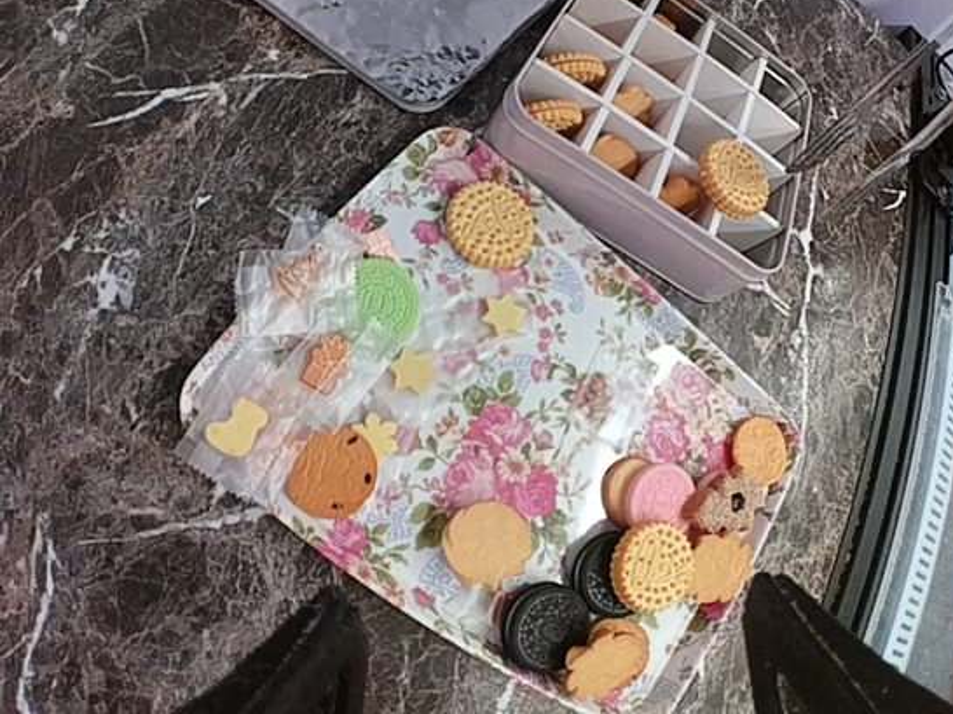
To avoid the floral tray seen at 606,377, the gripper should sidestep left.
Keeping the gripper fixed, to line up with it the round tan cookie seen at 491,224 would have to be pushed in this view to the right.
